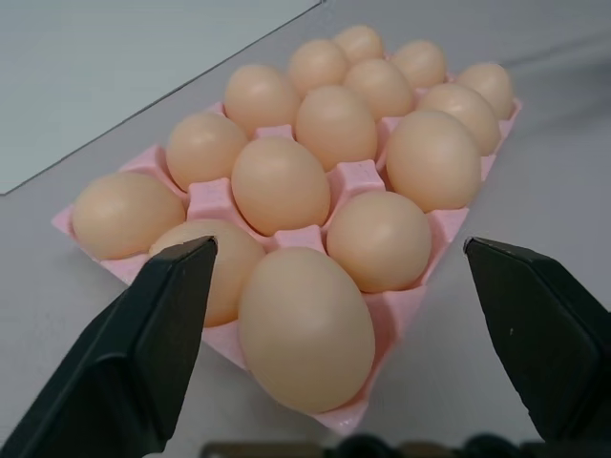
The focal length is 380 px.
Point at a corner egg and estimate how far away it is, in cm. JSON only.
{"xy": [433, 161], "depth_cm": 14.8}
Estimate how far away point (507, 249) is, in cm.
8.7
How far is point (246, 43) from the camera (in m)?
0.32
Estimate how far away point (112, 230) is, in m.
0.13
